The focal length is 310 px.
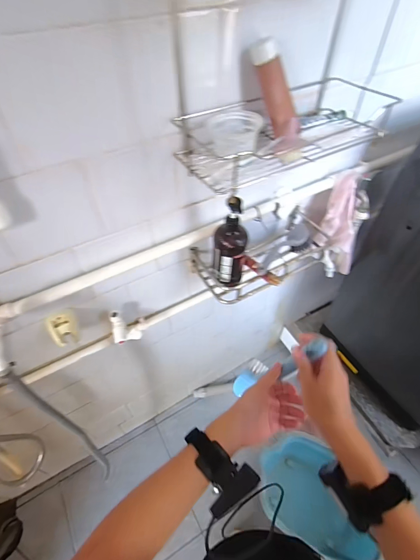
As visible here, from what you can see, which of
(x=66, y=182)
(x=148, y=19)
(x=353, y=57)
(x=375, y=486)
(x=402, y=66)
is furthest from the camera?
(x=402, y=66)

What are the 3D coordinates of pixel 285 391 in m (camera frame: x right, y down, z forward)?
(0.115, 0.169, 0.473)

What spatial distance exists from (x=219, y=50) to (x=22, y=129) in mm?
305

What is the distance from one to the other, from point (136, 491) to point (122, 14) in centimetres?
55.8

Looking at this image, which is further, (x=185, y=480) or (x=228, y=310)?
(x=228, y=310)

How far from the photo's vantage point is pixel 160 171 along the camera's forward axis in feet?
1.74

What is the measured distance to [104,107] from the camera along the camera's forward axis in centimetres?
42.5

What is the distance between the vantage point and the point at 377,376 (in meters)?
1.13

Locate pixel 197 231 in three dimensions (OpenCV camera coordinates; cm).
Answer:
(-2.6, -10.3, 64.7)

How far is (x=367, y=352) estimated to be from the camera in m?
1.13

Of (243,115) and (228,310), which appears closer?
(243,115)

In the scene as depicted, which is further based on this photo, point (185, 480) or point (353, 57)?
point (353, 57)

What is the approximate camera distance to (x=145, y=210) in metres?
0.57

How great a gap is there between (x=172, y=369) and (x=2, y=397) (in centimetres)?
55.5

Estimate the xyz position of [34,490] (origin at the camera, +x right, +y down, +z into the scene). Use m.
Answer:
(-0.669, 0.804, 1.196)

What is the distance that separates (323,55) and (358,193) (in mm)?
326

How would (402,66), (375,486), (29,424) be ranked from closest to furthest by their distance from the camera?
(375,486) < (29,424) < (402,66)

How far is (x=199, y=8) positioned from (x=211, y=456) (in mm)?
581

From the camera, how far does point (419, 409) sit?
101.9cm

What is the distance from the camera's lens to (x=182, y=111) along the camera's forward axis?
47.8 cm

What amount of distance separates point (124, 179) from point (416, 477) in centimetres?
153.4

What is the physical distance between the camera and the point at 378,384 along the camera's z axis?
44.54 inches

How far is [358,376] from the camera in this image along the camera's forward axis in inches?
47.83
